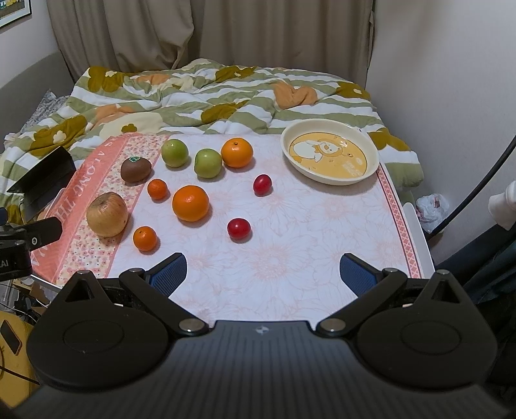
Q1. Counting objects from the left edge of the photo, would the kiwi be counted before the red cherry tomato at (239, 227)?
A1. Yes.

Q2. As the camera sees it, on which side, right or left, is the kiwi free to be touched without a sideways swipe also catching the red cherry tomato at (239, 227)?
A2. Left.

